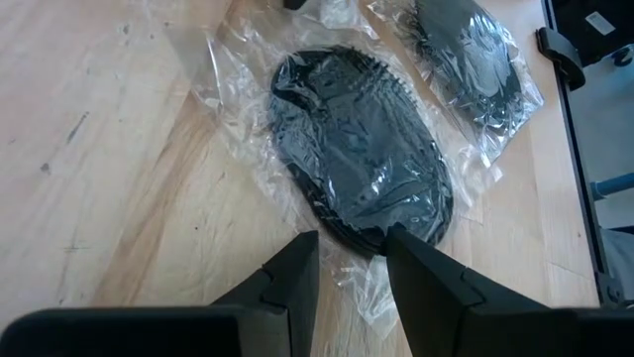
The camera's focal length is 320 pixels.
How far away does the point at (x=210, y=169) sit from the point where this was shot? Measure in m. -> 0.091 m.
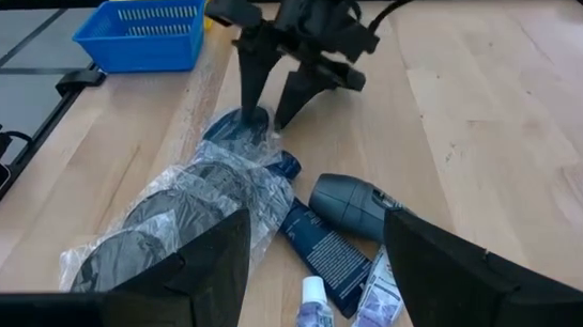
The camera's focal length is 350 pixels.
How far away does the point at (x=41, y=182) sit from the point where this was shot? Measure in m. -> 0.337 m.
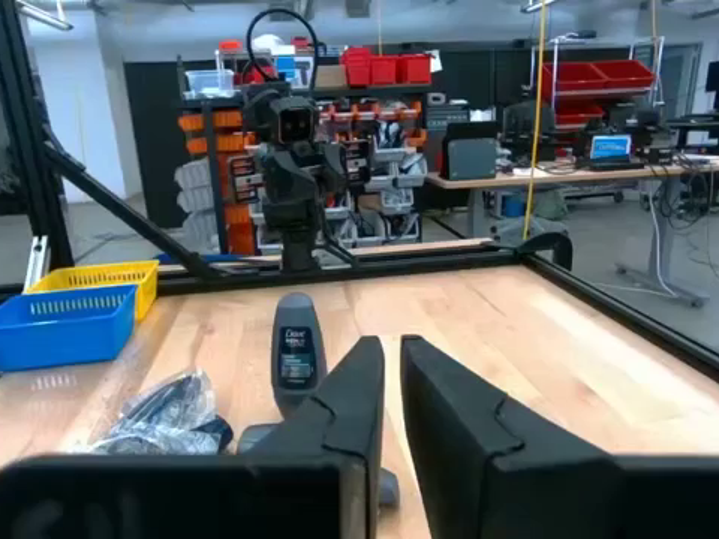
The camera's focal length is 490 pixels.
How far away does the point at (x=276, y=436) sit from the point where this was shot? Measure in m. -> 0.063 m.
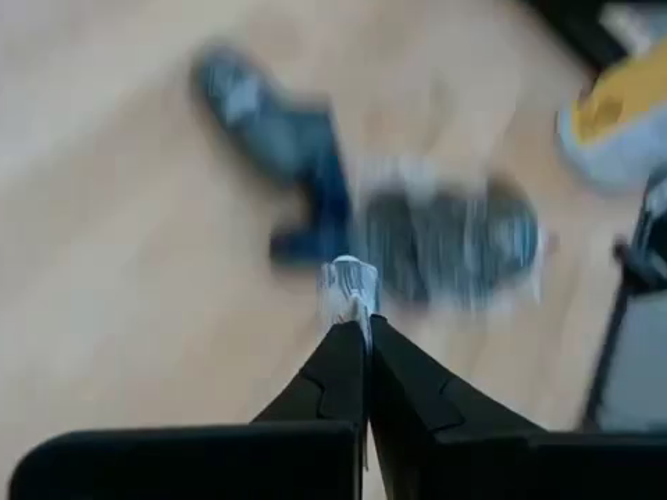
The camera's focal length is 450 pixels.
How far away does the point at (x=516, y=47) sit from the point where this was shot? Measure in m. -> 0.493 m.
